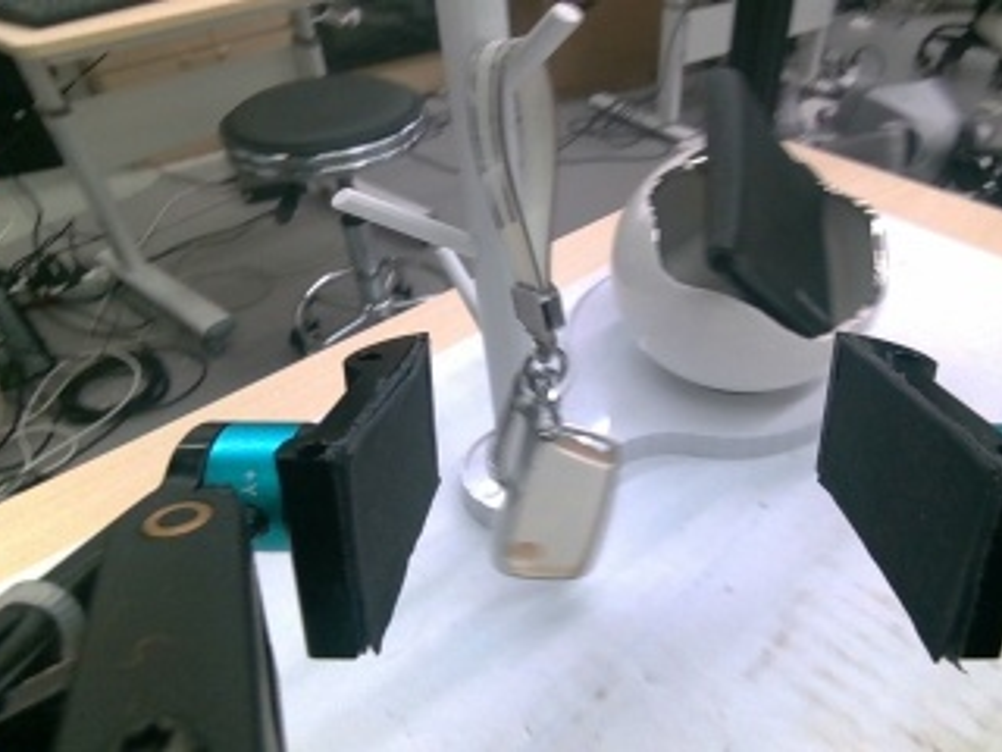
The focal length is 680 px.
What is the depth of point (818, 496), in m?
0.322
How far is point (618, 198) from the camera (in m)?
1.914
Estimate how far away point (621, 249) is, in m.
0.329
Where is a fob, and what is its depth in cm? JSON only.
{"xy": [562, 484], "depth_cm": 23.7}
